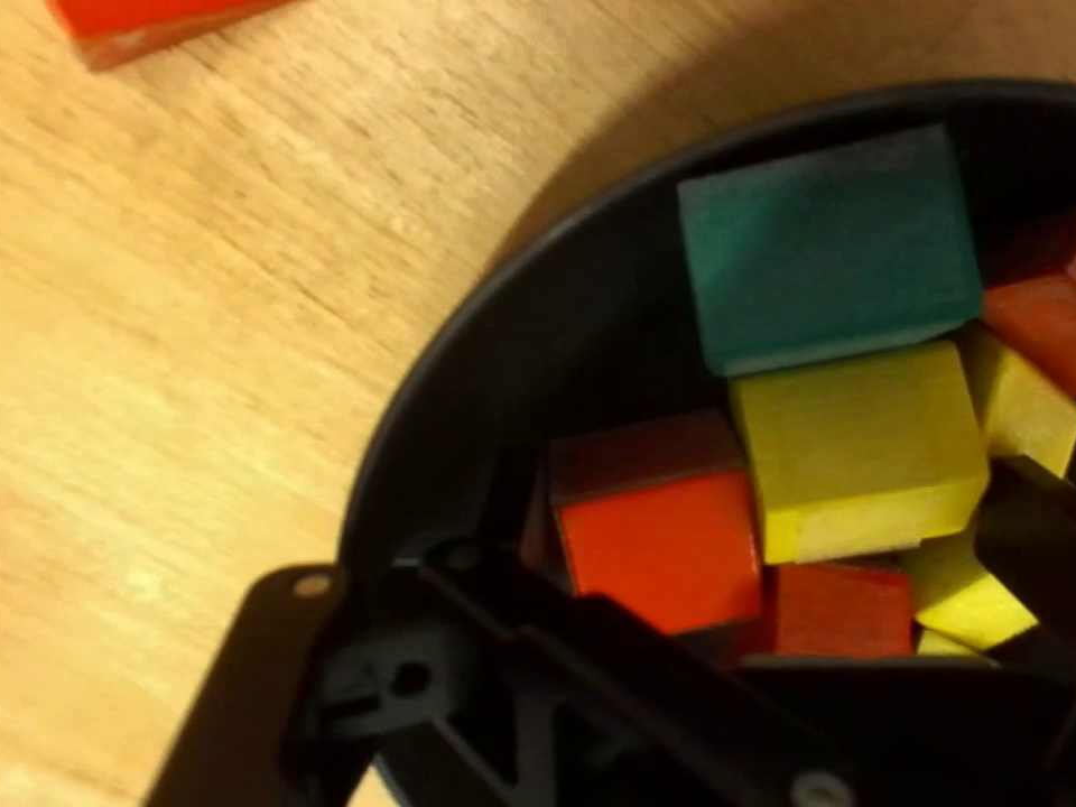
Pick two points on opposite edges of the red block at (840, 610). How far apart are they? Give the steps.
Physical span ≈ 3.0 cm
Opposite edges: (765, 606), (913, 614)
Span in the image = √((913 − 765)² + (614 − 606)²) = 148 px
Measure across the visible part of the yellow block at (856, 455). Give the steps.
Physical span ≈ 4.0 cm
Opposite edges: (753, 475), (981, 433)
Span in the image = √((981 − 753)² + (475 − 433)²) = 232 px
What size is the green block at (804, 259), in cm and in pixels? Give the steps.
Physical span ≈ 4.1 cm
Opposite edges: (692, 283), (968, 225)
Span in the image = √((968 − 692)² + (283 − 225)²) = 282 px
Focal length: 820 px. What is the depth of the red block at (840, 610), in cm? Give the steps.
Depth = focal length × physical span / span in the image = 820 × 3.0 / 148 = 16.6 cm
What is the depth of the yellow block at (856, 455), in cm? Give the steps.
Depth = focal length × physical span / span in the image = 820 × 4.0 / 232 = 14.1 cm
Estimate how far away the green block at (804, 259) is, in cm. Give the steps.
Depth = focal length × physical span / span in the image = 820 × 4.1 / 282 = 11.9 cm
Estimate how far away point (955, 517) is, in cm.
15.0
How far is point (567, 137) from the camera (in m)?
0.159
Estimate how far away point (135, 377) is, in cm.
17.9
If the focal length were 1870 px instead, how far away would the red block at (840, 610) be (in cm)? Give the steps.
Depth = focal length × physical span / span in the image = 1870 × 3.0 / 148 = 37.9 cm
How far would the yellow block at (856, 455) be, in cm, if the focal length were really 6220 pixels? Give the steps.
Depth = focal length × physical span / span in the image = 6220 × 4.0 / 232 = 107.2 cm
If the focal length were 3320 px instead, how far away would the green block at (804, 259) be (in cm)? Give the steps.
Depth = focal length × physical span / span in the image = 3320 × 4.1 / 282 = 48.3 cm
